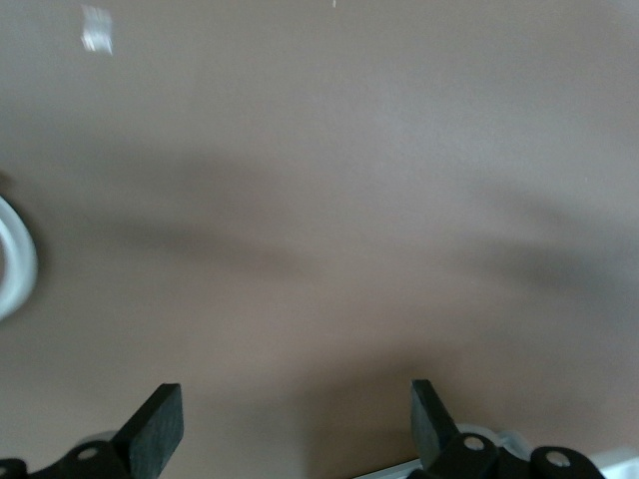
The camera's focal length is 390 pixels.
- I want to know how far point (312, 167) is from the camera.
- 39.0 centimeters
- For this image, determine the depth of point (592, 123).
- 40.2 centimeters
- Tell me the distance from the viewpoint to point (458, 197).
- 41.2 centimeters
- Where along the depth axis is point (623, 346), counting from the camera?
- 47.9 centimeters
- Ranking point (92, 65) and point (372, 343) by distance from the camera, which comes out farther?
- point (372, 343)
